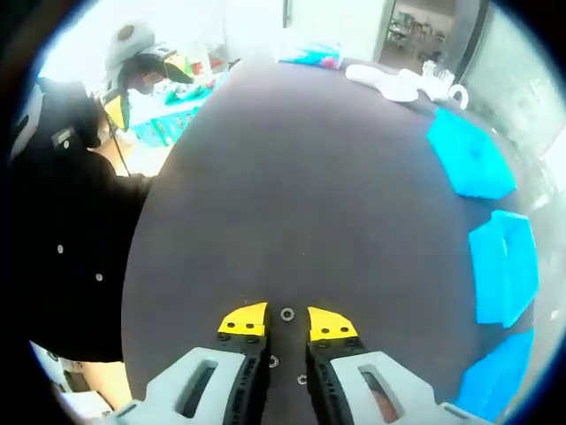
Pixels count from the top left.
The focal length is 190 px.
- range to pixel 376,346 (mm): 110
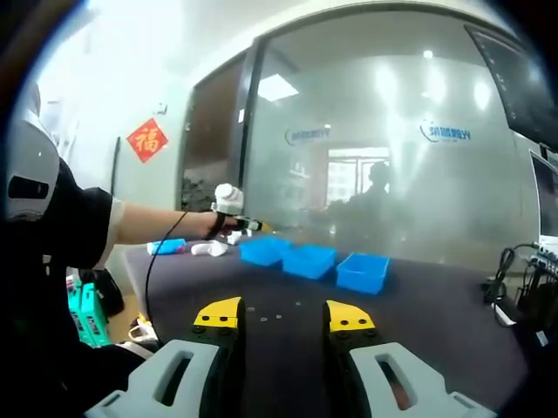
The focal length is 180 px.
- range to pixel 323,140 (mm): 783
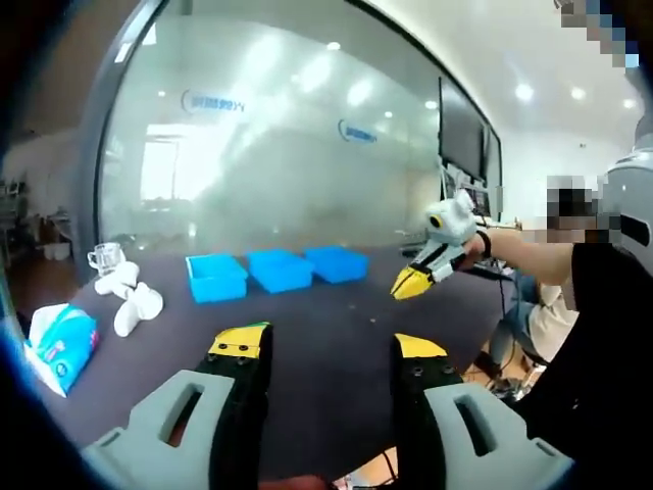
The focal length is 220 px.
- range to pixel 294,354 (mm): 256
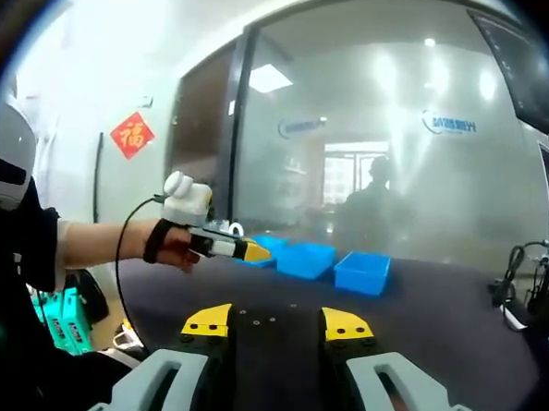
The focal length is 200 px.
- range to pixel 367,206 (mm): 677
